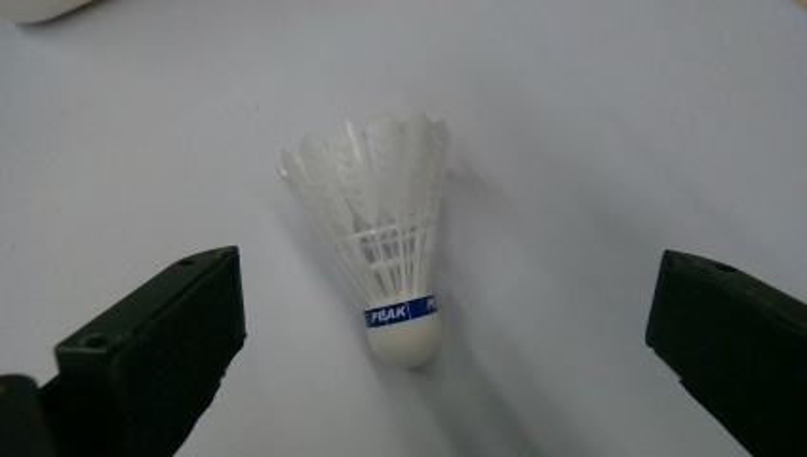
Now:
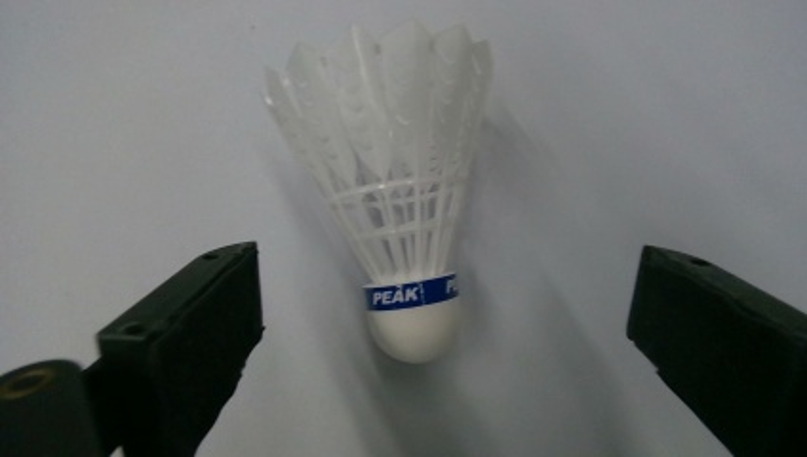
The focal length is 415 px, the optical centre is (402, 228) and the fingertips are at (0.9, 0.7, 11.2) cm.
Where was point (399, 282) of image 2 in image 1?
[390, 303]
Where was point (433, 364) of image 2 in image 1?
[421, 370]
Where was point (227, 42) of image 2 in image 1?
[236, 120]
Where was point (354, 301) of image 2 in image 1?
[356, 325]
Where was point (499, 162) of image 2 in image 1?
[464, 205]
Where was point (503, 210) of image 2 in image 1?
[470, 241]
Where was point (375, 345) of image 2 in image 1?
[374, 356]
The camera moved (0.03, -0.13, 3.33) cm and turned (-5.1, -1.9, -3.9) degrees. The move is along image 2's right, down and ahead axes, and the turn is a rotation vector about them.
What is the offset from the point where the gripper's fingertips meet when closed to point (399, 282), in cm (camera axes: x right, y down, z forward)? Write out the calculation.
Same point in image 1: (390, 303)
Lens distortion: small
With the camera's turn undone = (390, 303) rotated by (5.1, 1.9, 3.9) degrees = (400, 265)
Parallax in y = 265 - 282 = -17 px
Pixels from centre = 265 - 228 = 37 px
Depth = (focal length · move down - pixels from centre · move ahead) / parallax = (415 · (-0.13) - 37 · 3.33) / (-17) = (-53.95 - 123.21) / (-17) = -177.16 / (-17) = 10.4 cm
Right of the camera = (x - centre x) · depth / focal length = (399 - 402) · 10.4 / 415 = -0.1 cm
Down from the camera = (y - centre y) · depth / focal length = (282 - 228) · 10.4 / 415 = 1.4 cm
Offset = (right, down, depth) - fingertips = (-0.1, 1.4, 10.4) - (0.9, 0.7, 11.2) = (-1.0, 0.7, -0.8) cm
Between the fingers? yes
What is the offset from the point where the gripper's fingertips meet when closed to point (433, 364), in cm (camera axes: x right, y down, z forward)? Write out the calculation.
Same point in image 1: (421, 370)
Lens distortion: small
With the camera's turn undone = (421, 370) rotated by (5.1, 1.9, 3.9) degrees = (426, 331)
Parallax in y = 331 - 364 = -33 px
Pixels from centre = 331 - 228 = 103 px
Depth = (focal length · move down - pixels from centre · move ahead) / parallax = (415 · (-0.13) - 103 · 3.33) / (-33) = (-53.95 - 342.99) / (-33) = -396.94 / (-33) = 12.0 cm
Right of the camera = (x - centre x) · depth / focal length = (433 - 402) · 12.0 / 415 = 0.9 cm
Down from the camera = (y - centre y) · depth / focal length = (364 - 228) · 12.0 / 415 = 3.9 cm
Offset = (right, down, depth) - fingertips = (0.9, 3.9, 12.0) - (0.9, 0.7, 11.2) = (0.0, 3.2, 0.8) cm
Between the fingers? no
